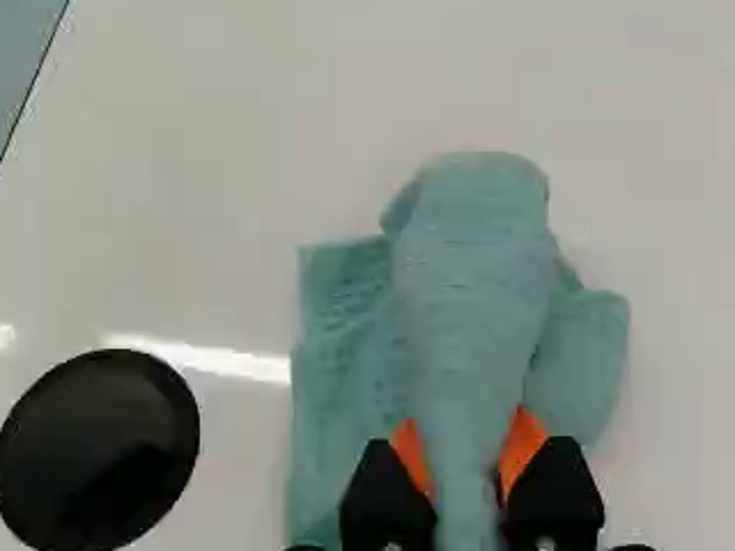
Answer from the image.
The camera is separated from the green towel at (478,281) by 14.7 cm.
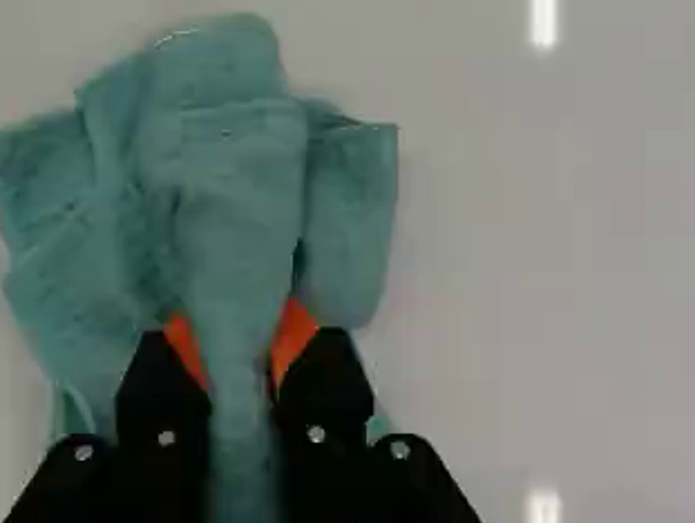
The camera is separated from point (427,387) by 22.9 cm.
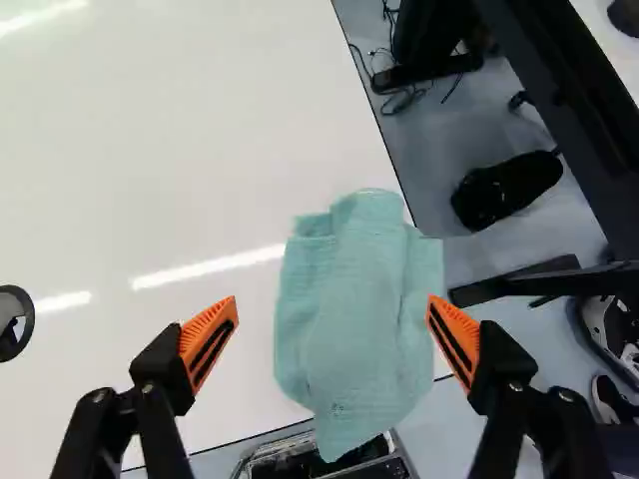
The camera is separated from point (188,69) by 32.8 cm.
